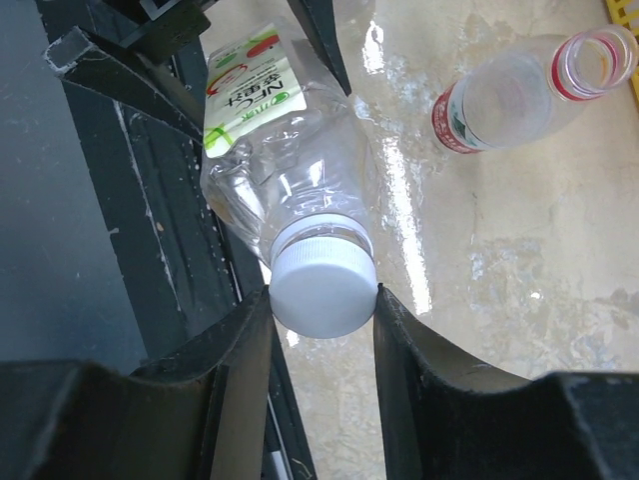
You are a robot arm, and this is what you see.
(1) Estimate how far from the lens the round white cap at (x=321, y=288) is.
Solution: I'd say 5.3 in.
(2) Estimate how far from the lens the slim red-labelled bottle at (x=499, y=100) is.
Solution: I'd say 9.1 in.
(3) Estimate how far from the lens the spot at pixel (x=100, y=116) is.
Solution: I'd say 15.4 in.
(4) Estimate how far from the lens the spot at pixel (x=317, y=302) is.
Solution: I'd say 5.4 in.
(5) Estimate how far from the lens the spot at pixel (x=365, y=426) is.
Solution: I'd say 17.7 in.
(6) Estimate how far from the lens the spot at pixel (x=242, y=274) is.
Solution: I'd say 16.7 in.
